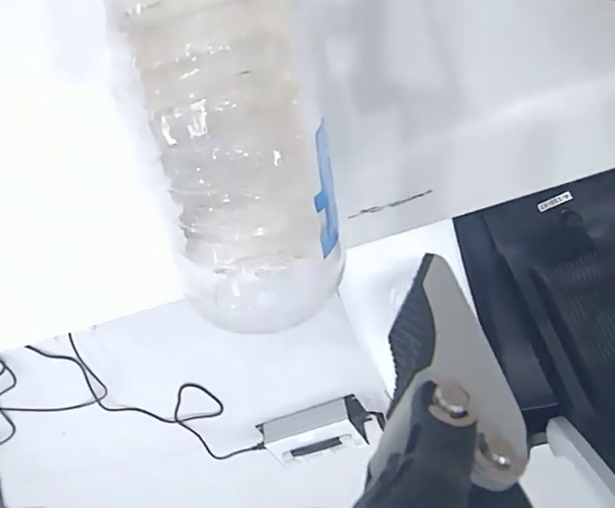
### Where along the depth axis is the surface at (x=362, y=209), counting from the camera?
Along the camera's viewing axis, the surface at (x=362, y=209) is 23.6cm out.

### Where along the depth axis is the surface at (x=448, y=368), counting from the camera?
Along the camera's viewing axis, the surface at (x=448, y=368) is 10.3cm out.

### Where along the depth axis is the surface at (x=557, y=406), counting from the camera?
Along the camera's viewing axis, the surface at (x=557, y=406) is 79.8cm out.

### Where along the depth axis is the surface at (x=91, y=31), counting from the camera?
Along the camera's viewing axis, the surface at (x=91, y=31) is 16.4cm out.

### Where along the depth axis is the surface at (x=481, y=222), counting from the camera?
Along the camera's viewing axis, the surface at (x=481, y=222) is 73.1cm out.

